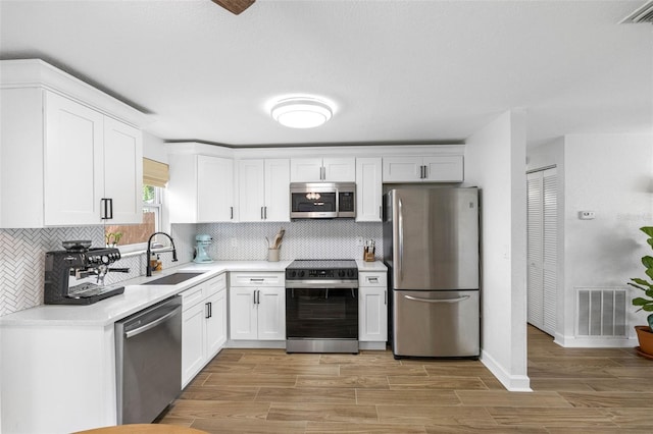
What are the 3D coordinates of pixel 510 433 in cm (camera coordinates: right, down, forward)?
(126, 148, 215)

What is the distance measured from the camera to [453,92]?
7.54 feet

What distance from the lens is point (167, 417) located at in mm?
2354

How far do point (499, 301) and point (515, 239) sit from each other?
616mm

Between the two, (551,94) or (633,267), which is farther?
(633,267)

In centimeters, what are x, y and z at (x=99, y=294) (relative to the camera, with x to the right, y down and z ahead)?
(-154, 53, 213)

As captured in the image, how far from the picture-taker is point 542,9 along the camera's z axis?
1.40 metres

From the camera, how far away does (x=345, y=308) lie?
3455mm

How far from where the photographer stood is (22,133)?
1750mm

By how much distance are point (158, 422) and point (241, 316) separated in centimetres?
134

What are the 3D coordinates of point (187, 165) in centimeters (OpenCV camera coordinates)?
(-161, -60, 365)

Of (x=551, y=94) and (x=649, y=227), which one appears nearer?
(x=551, y=94)

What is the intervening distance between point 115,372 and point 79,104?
5.39 ft

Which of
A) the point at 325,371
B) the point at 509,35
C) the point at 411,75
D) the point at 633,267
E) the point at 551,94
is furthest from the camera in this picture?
the point at 633,267

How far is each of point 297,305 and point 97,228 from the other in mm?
1992

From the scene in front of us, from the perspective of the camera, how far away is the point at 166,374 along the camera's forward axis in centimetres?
228

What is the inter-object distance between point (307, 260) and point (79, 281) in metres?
2.40

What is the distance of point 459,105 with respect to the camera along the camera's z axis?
2.58 m

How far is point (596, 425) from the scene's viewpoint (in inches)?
88.4

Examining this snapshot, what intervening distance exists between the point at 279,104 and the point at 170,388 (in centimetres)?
229

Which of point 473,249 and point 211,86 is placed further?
point 473,249

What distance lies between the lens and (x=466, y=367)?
3.13 meters

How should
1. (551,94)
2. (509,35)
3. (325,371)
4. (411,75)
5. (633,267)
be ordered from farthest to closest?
1. (633,267)
2. (325,371)
3. (551,94)
4. (411,75)
5. (509,35)
